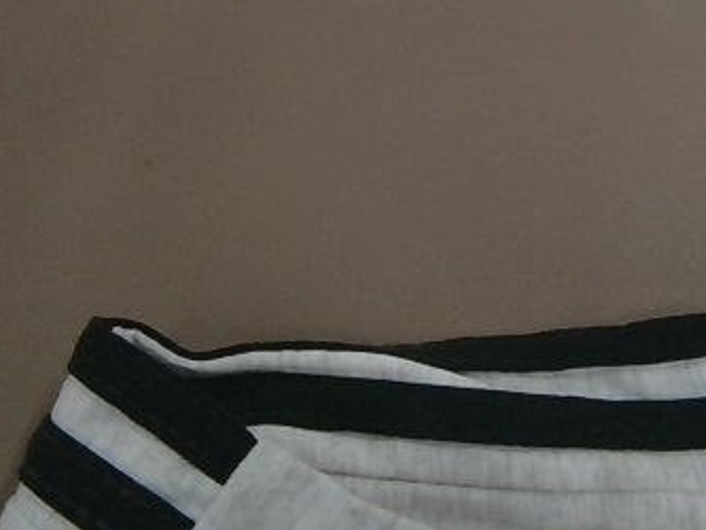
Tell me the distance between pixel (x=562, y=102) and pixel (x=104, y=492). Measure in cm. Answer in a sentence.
I'd say 14.9cm.

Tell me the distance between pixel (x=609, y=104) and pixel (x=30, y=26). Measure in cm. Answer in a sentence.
I'd say 15.9cm.

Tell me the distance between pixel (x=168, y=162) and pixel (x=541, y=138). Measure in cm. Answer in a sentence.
I'd say 9.6cm.

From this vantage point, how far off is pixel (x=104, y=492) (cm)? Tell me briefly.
Close to 19.9cm.

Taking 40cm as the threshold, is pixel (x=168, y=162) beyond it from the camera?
no

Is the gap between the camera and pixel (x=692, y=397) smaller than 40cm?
yes

